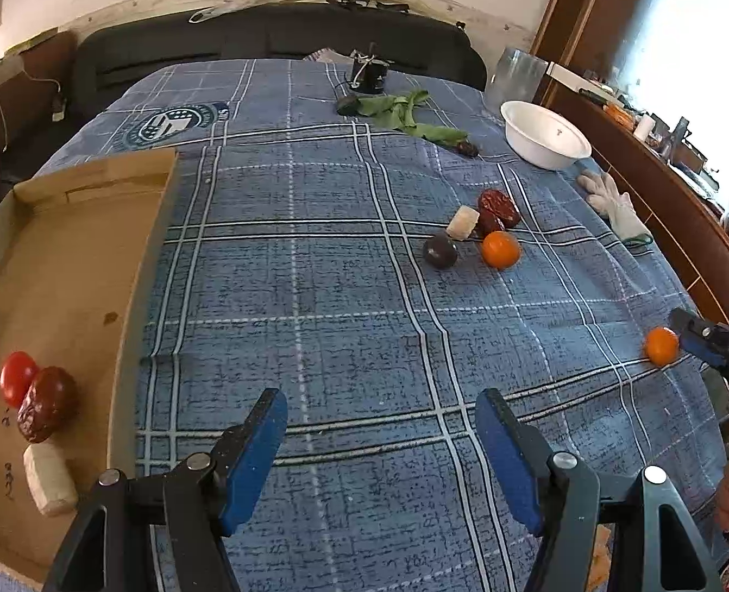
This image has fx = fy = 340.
### From the camera's point of view, is the white chunk at 462,222 or the cardboard tray at 150,243 farther away?
My answer is the white chunk.

### What's the depth to the dark plum at 440,250?
The camera is 23.6 cm from the dark plum at 440,250.

### the depth at the black sofa at 274,48?
98.6 cm from the camera.

